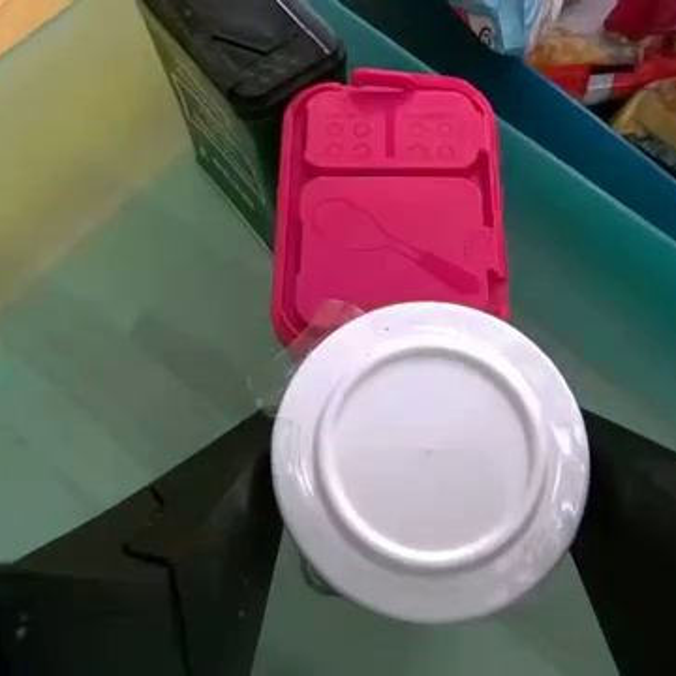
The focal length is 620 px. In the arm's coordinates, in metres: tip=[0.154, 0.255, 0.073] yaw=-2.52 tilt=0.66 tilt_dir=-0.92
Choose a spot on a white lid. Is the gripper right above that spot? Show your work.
White lid: pixel (430, 457)
Where the gripper would land: (430, 438)
Offset right in the image ~ -0.002 m
Offset up in the image ~ -0.006 m
Image right, in the arm's axes = (cos(yaw), sin(yaw)) = (cos(-2.52), sin(-2.52)) = (-0.813, -0.582)
Image up, in the arm's axes = (-sin(yaw), cos(yaw)) = (0.582, -0.813)
Move = offset right * image right + offset up * image up = -0.002 * (-0.813, -0.582) + (-0.006) * (0.582, -0.813) = (-0.002, 0.006) m
Goal = tip + move = (0.154, 0.255) + (-0.002, 0.006) = (0.152, 0.261) m
Distance to move = sqrt((-0.002)**2 + 0.006**2) = 0.006 m
Lined up (within 0.02 m)? 0.006 < 0.02, so yes
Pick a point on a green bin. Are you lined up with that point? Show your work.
Green bin: pixel (0, 357)
Where the gripper would land: (430, 438)
Offset right in the image ~ -0.137 m
Offset up in the image ~ 0.039 m
Image right, in the arm's axes = (cos(yaw), sin(yaw)) = (cos(-2.52), sin(-2.52)) = (-0.813, -0.582)
Image up, in the arm's axes = (-sin(yaw), cos(yaw)) = (0.582, -0.813)
Move = offset right * image right + offset up * image up = -0.137 * (-0.813, -0.582) + 0.039 * (0.582, -0.813) = (0.134, 0.048) m
Goal = tip + move = (0.154, 0.255) + (0.134, 0.048) = (0.288, 0.303) m
Distance to move = sqrt(0.134**2 + 0.048**2) = 0.142 m
Lined up (within 0.02 m)? 0.142 >= 0.02, so no
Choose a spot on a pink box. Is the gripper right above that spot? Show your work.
Pink box: pixel (391, 196)
Where the gripper would land: (430, 438)
Offset right in the image ~ -0.006 m
Offset up in the image ~ 0.053 m
Image right, in the arm's axes = (cos(yaw), sin(yaw)) = (cos(-2.52), sin(-2.52)) = (-0.813, -0.582)
Image up, in the arm's axes = (-sin(yaw), cos(yaw)) = (0.582, -0.813)
Move = offset right * image right + offset up * image up = -0.006 * (-0.813, -0.582) + 0.053 * (0.582, -0.813) = (0.036, -0.040) m
Goal = tip + move = (0.154, 0.255) + (0.036, -0.040) = (0.190, 0.215) m
Distance to move = sqrt(0.036**2 + (-0.040)**2) = 0.054 m
Lined up (within 0.02 m)? 0.054 >= 0.02, so no
